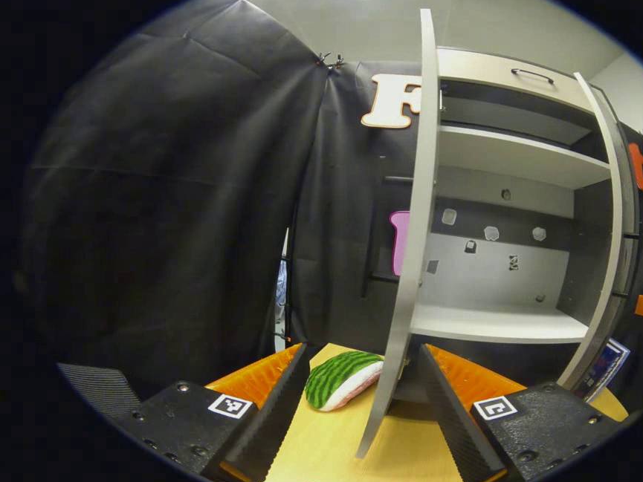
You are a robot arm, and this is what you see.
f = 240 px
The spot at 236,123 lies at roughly 20.9 inches from the camera.
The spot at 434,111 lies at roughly 6.1 inches from the camera.
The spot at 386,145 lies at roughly 30.3 inches from the camera.
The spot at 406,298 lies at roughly 6.7 inches from the camera.
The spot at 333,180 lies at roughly 33.3 inches from the camera.
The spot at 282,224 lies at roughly 31.1 inches from the camera.
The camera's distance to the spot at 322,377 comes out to 20.2 inches.
